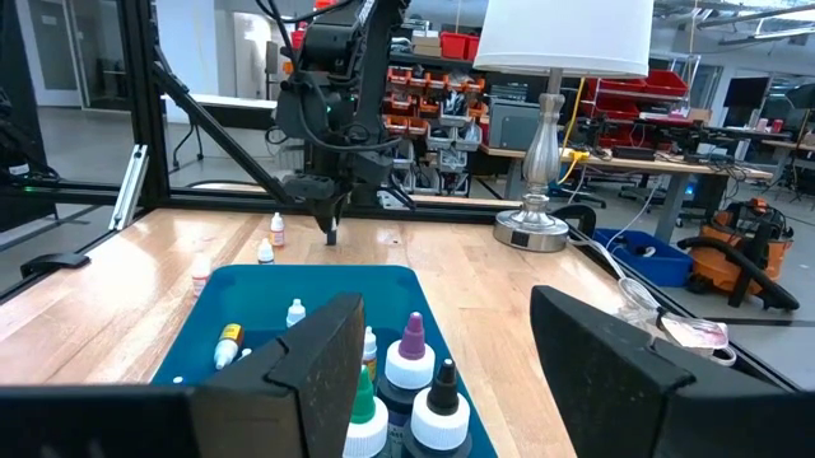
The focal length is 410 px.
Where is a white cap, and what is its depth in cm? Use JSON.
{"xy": [439, 430], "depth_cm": 18.8}
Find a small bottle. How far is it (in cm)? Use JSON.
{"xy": [231, 341], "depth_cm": 35.4}
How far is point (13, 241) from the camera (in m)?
2.62
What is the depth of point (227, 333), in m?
0.36
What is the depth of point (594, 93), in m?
3.08
